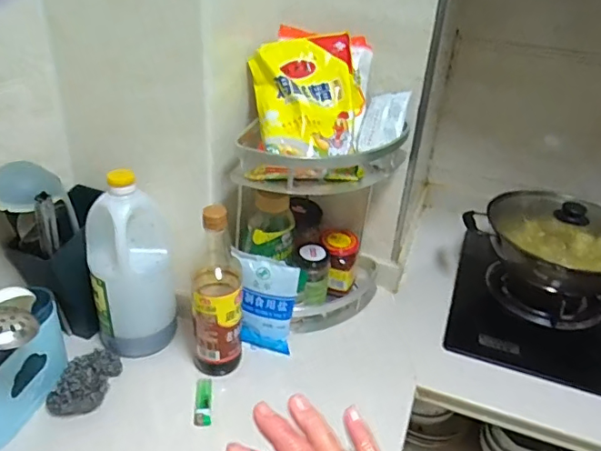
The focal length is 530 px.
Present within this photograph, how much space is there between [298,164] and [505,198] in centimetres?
49.2

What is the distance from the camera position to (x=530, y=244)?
3.211 ft

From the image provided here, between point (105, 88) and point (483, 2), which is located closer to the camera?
point (105, 88)

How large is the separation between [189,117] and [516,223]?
25.99 inches

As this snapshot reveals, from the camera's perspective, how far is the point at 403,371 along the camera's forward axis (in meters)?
0.857

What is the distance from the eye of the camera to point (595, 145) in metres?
1.199

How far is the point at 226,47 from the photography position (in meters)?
0.734

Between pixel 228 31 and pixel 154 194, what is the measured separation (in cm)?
26.6

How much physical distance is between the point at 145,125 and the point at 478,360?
63.7 cm

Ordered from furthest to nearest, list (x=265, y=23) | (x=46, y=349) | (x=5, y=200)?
(x=265, y=23) → (x=46, y=349) → (x=5, y=200)

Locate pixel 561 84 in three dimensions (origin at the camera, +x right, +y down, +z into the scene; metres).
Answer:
(0.569, -0.308, 1.153)

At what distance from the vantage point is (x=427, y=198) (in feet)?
4.338

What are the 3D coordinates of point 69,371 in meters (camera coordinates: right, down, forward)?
(-0.328, 0.207, 0.742)

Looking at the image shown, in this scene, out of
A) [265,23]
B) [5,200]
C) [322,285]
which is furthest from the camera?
[322,285]

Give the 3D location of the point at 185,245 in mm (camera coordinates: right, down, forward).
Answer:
(-182, 33, 834)

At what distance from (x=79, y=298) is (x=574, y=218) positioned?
2.734ft

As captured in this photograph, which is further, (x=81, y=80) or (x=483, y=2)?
(x=483, y=2)

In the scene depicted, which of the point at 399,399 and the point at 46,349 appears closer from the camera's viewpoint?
the point at 46,349

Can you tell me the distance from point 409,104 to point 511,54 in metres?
0.471

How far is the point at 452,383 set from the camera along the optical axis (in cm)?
84.0

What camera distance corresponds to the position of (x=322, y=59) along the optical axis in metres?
0.788

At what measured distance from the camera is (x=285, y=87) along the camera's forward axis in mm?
757

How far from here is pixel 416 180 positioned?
4.298ft
